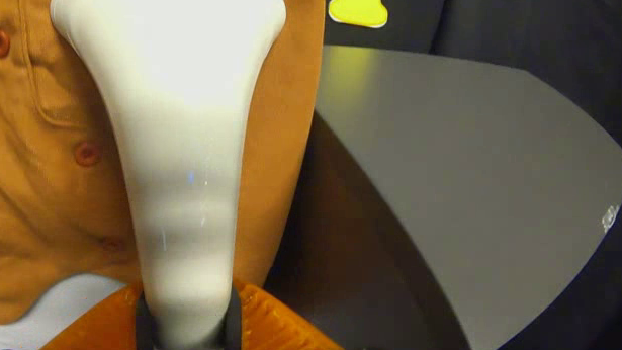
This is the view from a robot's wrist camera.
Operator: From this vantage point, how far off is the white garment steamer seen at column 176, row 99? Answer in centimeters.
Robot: 9.3 cm.
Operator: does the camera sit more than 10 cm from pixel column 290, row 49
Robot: Yes.
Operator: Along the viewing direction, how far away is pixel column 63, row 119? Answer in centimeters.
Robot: 11.6 cm.
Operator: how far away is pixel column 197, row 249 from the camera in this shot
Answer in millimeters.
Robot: 104 mm.
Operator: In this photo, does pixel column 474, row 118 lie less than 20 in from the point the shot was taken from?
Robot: Yes.
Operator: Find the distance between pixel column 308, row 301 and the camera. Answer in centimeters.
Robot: 21.5 cm.
